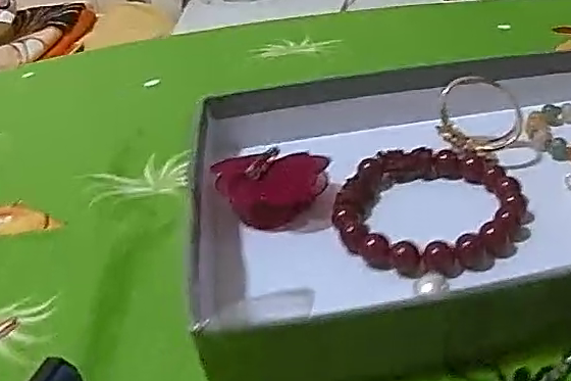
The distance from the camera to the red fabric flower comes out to 25 cm.
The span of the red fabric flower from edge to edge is 4 cm.
